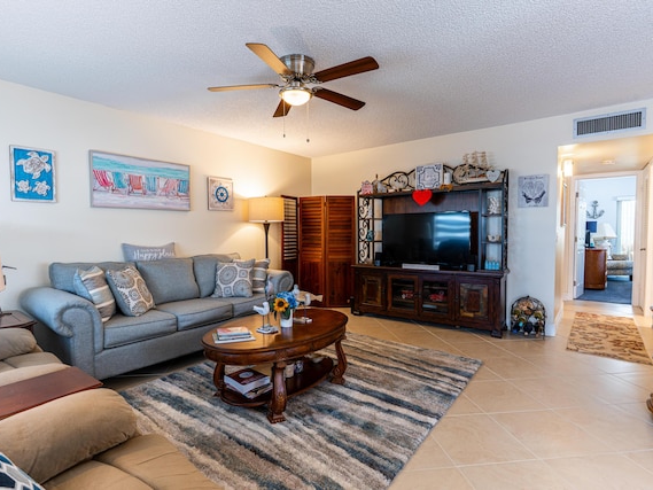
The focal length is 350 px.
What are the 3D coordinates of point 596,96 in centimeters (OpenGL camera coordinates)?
(256, 141, -345)

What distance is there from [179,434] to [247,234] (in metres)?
3.13

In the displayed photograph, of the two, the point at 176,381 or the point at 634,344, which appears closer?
the point at 176,381

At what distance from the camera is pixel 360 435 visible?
2.11 m

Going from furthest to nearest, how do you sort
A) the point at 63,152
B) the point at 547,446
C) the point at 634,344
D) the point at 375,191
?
1. the point at 375,191
2. the point at 634,344
3. the point at 63,152
4. the point at 547,446

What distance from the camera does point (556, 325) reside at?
14.8ft

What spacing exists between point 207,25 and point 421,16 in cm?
128

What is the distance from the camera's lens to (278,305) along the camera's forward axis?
2.47m

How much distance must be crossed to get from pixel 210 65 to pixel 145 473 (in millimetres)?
2596

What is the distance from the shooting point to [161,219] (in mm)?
3901

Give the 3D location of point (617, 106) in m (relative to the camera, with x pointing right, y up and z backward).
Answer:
(2.96, 1.41, -3.70)

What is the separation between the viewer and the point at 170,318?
3.03 meters

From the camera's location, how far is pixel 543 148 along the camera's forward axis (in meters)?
4.15

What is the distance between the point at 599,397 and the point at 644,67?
2533mm

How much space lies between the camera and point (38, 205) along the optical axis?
9.83 feet

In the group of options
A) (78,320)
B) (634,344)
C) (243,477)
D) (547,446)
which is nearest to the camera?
(243,477)

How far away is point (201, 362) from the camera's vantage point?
326 cm

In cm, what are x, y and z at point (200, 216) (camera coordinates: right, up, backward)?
(-157, 35, -431)

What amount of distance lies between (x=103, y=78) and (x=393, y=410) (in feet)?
11.0

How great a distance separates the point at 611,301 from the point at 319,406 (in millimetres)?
6151

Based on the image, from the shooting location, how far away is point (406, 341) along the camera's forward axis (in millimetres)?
3906

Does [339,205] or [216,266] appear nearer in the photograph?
[216,266]
